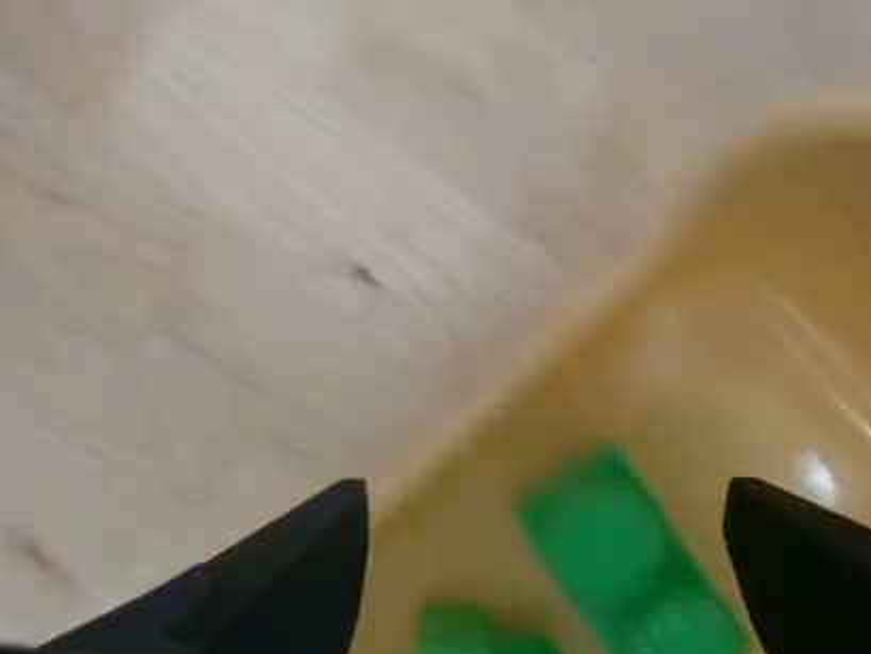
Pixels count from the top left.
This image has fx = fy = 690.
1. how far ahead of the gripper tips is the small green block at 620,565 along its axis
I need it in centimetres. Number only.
3.3
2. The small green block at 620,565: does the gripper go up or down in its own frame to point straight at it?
down
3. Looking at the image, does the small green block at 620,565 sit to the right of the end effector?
Yes.
